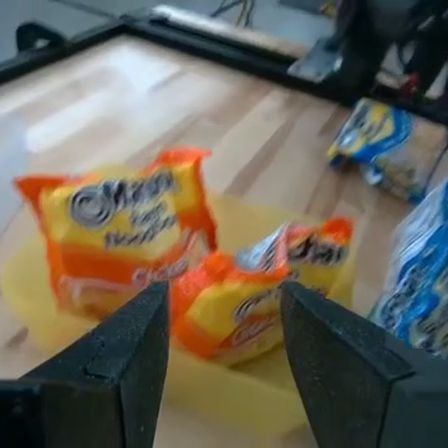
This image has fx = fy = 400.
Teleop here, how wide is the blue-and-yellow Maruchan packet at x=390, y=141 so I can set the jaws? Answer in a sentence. Edge to edge, the blue-and-yellow Maruchan packet at x=390, y=141 spans 101 mm.
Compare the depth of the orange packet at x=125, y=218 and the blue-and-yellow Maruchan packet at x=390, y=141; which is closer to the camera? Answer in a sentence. Comparing the orange packet at x=125, y=218 and the blue-and-yellow Maruchan packet at x=390, y=141, the smaller distance from the camera belongs to the orange packet.
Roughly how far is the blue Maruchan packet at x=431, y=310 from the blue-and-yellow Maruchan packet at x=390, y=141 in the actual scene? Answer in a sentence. A string stretched from the blue Maruchan packet at x=431, y=310 to the blue-and-yellow Maruchan packet at x=390, y=141 would measure 293 mm.
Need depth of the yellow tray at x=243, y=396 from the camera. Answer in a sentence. Relative to the camera, the yellow tray at x=243, y=396 sits at a depth of 194 mm.
